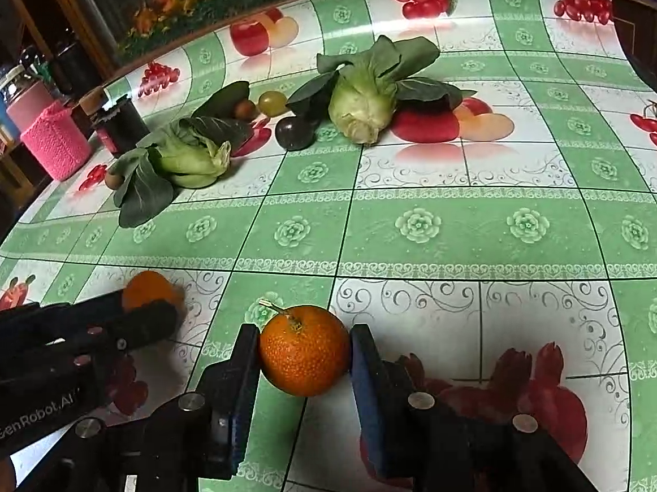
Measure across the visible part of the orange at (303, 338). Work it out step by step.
Real size ~ 2.9 cm
Opposite edges: (298, 306), (312, 395)
Size in pixels = sqrt((312 - 298)**2 + (395 - 306)**2) = 90 px
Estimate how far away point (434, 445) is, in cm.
6.0
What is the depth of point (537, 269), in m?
0.131
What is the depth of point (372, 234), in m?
0.176
